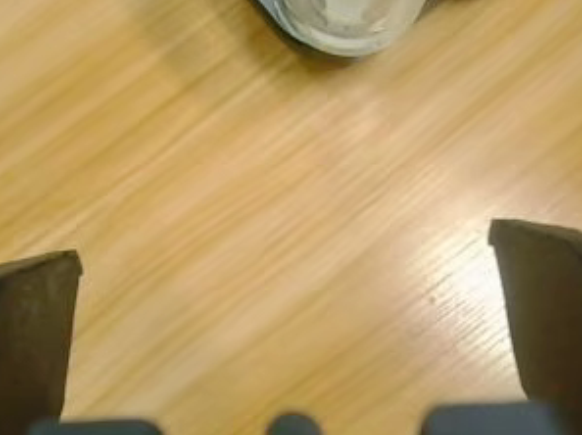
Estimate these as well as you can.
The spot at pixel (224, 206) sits 26.7 centimetres from the camera.
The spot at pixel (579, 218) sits 27.3 centimetres from the camera.
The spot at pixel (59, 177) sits 26.6 centimetres from the camera.
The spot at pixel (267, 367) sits 25.1 centimetres from the camera.
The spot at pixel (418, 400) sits 25.1 centimetres from the camera.
